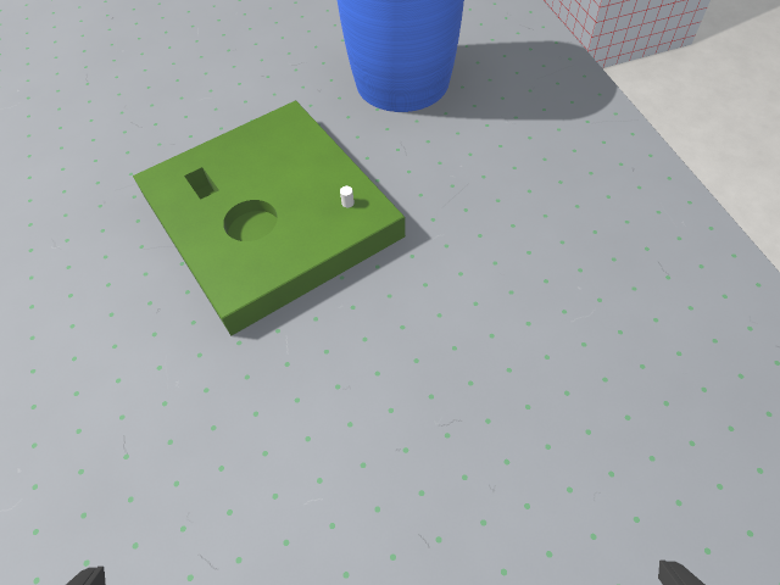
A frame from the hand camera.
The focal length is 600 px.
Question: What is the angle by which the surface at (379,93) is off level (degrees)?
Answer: 82

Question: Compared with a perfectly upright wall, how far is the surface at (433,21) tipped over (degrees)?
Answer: 2

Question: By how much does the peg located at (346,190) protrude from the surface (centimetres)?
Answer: 1

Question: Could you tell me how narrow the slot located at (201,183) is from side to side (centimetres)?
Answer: 1

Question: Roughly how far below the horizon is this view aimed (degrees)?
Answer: 57

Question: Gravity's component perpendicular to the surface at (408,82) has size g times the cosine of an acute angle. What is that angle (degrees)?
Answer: 83

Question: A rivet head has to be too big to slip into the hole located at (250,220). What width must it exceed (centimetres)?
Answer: 3

